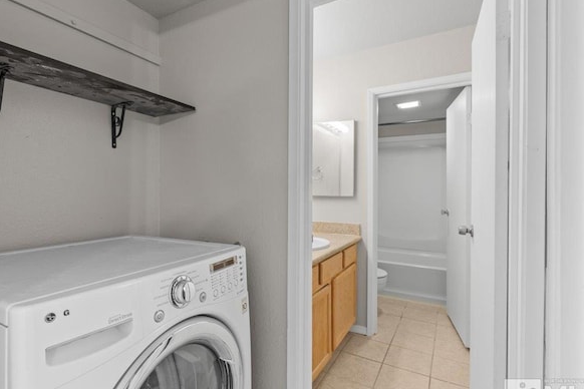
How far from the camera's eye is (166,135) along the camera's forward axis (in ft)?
5.05

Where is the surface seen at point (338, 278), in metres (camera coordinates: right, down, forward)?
(0.32, 0.58, 2.04)

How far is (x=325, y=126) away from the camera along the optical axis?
2.71 metres

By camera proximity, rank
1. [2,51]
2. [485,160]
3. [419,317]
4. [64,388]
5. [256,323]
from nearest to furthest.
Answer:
[64,388], [2,51], [485,160], [256,323], [419,317]

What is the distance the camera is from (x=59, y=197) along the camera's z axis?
1179 millimetres

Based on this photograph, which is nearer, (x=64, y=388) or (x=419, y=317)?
(x=64, y=388)

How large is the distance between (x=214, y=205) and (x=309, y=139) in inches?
21.8

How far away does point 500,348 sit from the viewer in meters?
0.86

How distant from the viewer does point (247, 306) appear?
3.55 feet

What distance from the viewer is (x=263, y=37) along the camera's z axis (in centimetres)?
126

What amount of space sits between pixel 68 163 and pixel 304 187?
39.2 inches

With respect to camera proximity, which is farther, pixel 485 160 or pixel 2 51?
pixel 485 160

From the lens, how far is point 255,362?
1.27 meters

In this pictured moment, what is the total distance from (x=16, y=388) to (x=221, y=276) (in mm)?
528

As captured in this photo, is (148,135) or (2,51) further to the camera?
(148,135)

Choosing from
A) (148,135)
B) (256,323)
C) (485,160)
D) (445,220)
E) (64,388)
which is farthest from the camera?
(445,220)

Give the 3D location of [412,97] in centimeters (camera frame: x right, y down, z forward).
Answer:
(126, -101, 308)

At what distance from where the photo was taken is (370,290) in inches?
98.5

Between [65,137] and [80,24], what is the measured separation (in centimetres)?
49

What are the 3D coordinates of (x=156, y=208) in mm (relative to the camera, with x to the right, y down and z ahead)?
(-739, 74, 1570)

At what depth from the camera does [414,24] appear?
213 cm

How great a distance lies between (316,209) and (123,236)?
1.72m

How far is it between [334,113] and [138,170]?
180 centimetres
